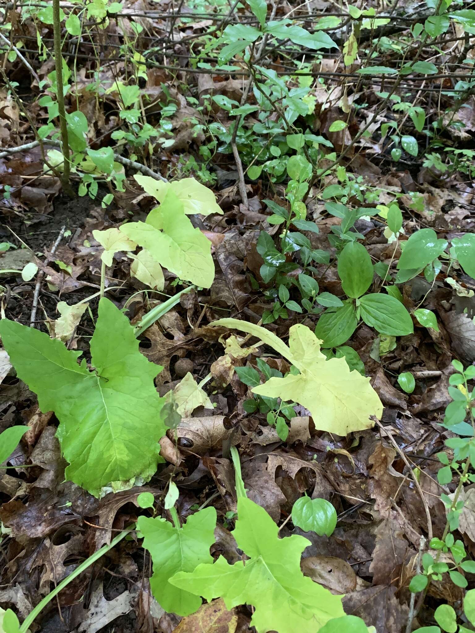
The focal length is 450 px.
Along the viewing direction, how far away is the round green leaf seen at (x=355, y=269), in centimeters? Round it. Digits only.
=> 51
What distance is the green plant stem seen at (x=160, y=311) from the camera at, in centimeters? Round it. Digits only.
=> 56
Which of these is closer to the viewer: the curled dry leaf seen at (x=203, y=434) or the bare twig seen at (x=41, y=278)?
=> curled dry leaf
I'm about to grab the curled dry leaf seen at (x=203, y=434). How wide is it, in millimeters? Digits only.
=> 39
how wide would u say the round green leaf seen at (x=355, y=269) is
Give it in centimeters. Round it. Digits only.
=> 4
